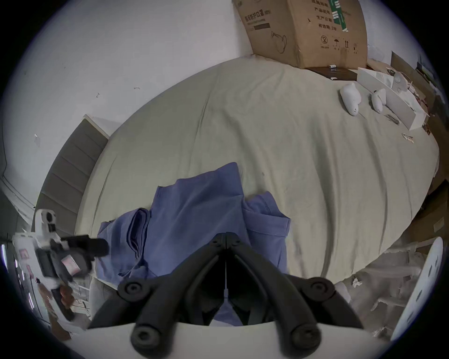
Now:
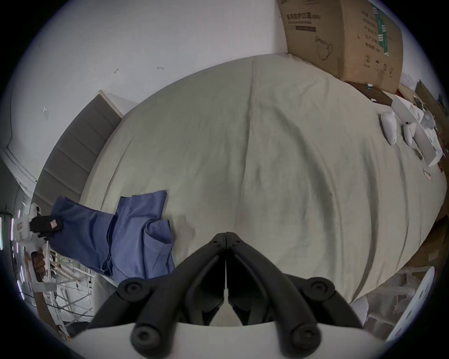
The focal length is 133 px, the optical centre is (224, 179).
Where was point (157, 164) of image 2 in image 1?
[132, 176]
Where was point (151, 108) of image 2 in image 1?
[131, 127]
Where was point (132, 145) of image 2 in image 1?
[116, 162]
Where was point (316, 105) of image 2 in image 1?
[263, 97]
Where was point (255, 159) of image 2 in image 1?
[199, 158]
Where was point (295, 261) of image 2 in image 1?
hidden
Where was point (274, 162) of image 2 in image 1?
[214, 156]
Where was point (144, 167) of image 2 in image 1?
[124, 180]
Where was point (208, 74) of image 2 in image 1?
[177, 88]
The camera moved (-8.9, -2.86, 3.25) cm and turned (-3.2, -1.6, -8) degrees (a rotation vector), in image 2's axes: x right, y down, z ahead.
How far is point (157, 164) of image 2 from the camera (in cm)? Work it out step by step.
In image 1: (132, 176)
Lens distortion: too large to triangulate
Depth: about 31.1 cm
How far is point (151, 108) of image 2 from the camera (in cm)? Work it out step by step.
In image 1: (131, 127)
Lens distortion: too large to triangulate
Depth: about 60.5 cm
